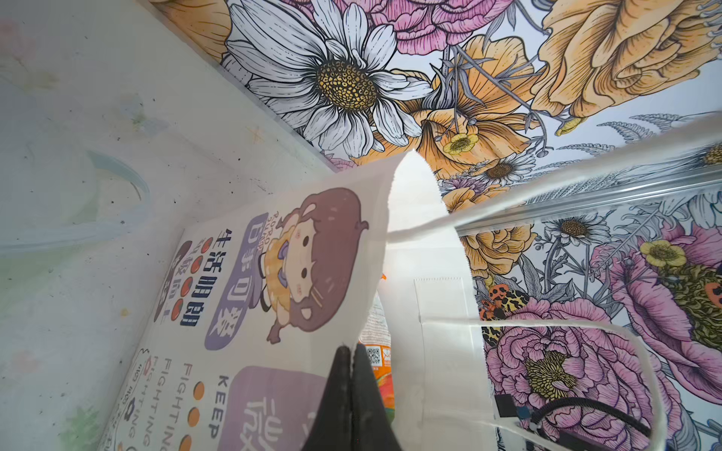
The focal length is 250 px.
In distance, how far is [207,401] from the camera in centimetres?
14.7

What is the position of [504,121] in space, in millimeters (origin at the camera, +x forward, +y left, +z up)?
(463, -276, 167)

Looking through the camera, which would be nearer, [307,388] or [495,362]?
[307,388]

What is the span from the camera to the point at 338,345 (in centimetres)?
10.8

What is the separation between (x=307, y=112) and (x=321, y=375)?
46.1 centimetres

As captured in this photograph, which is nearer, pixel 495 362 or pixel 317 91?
pixel 317 91

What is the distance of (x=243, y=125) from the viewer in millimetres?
374

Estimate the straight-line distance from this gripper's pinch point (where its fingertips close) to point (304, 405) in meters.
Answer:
0.03

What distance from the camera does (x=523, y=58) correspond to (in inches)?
14.25

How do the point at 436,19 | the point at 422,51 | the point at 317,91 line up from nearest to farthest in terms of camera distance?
the point at 436,19
the point at 422,51
the point at 317,91

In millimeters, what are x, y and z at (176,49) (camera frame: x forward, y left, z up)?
(316, 221, 199)

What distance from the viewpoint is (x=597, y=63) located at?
355 millimetres

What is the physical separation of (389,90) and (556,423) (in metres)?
0.74

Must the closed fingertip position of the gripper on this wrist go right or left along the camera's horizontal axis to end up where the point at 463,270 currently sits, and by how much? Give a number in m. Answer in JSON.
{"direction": "right", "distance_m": 0.103}

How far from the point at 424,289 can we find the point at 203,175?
0.948 ft

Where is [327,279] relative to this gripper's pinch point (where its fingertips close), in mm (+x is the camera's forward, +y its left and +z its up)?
(33, 13, 22)

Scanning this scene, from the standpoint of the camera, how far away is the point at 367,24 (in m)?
0.35

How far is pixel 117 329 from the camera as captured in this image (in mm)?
227

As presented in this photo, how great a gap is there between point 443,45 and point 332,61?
0.16m

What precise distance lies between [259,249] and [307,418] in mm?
107

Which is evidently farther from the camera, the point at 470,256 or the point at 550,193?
the point at 470,256

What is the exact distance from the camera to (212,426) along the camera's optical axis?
0.14 m

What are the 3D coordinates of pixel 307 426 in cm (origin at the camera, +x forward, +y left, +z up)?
(10.1, 1.8, -7.7)

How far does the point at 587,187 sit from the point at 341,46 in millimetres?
657

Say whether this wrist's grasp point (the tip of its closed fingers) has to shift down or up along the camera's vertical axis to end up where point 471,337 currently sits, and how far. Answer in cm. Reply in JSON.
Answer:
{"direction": "down", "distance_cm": 5.6}

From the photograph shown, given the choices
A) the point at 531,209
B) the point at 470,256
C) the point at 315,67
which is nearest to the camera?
the point at 315,67

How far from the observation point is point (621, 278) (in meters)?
0.57
